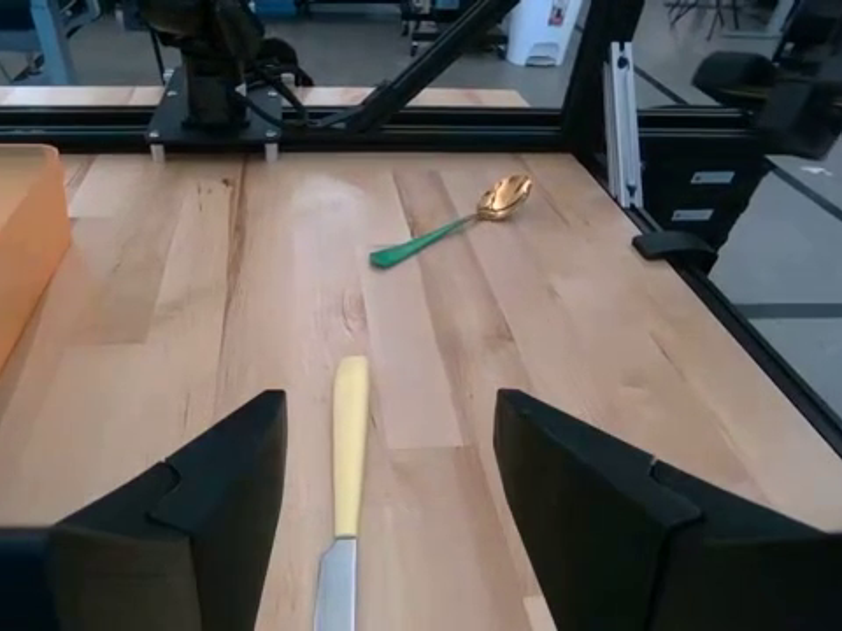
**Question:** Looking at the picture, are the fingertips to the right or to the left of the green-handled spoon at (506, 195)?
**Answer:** Left

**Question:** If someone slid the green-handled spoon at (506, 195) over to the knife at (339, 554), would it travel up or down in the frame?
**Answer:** Down

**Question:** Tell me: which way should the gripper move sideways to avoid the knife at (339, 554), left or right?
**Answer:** Right

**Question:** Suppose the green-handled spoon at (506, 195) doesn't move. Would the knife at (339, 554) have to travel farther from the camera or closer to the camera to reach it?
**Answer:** Farther

